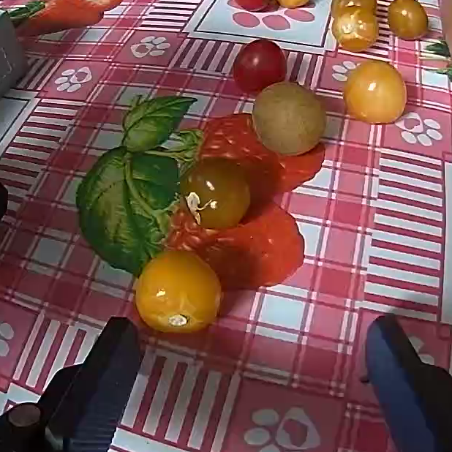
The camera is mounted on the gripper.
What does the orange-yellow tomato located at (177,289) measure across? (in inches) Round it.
1 inch
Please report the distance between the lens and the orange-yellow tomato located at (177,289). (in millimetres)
115 millimetres
